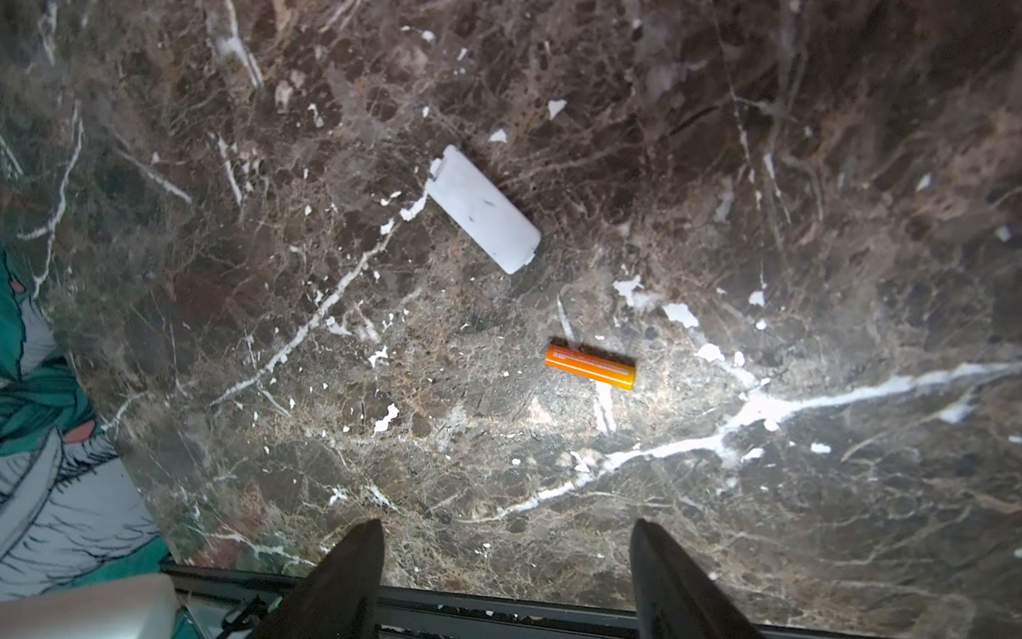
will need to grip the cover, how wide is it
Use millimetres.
25 millimetres

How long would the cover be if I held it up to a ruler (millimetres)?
62 millimetres

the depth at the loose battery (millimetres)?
171 millimetres

